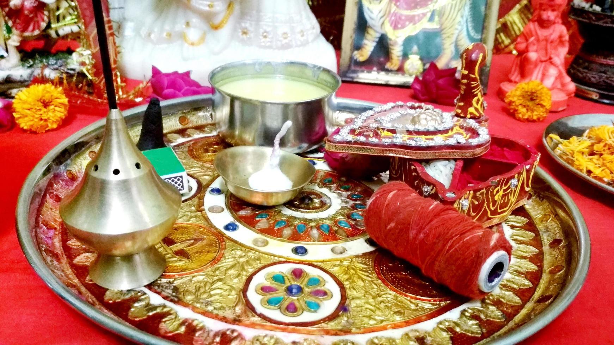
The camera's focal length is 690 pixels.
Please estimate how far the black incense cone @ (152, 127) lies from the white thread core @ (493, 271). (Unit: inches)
7.9 inches.
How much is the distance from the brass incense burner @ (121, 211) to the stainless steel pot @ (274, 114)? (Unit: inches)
5.4 inches.
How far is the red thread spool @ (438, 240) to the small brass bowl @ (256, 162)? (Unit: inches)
5.0 inches.
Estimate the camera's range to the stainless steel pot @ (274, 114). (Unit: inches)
15.6 inches.
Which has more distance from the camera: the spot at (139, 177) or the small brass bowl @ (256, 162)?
The small brass bowl @ (256, 162).
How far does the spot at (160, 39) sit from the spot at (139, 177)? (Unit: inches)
11.3 inches.
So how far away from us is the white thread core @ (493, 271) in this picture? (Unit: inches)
11.9 inches.
